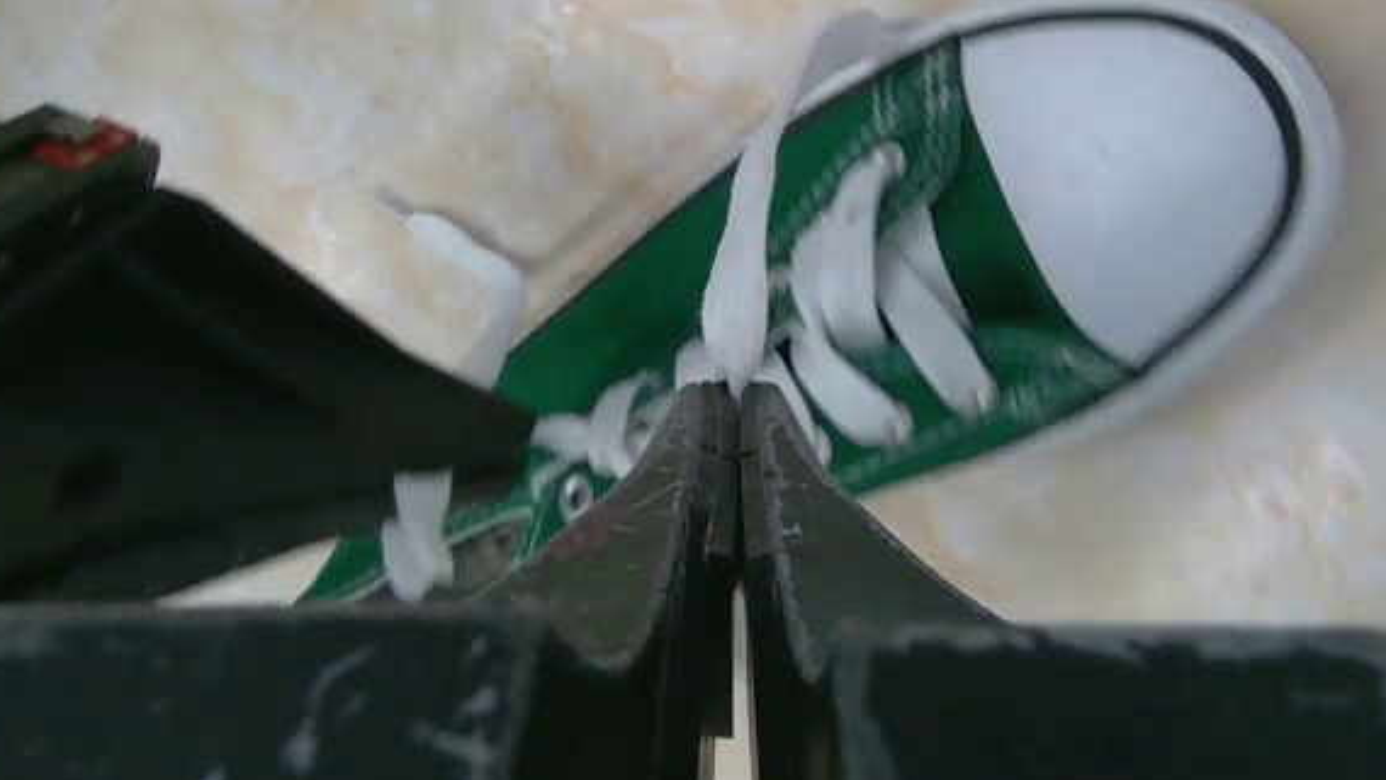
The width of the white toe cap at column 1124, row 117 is 5 cm.
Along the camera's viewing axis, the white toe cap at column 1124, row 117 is 19 cm out.
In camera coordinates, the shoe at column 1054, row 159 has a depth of 20 cm.
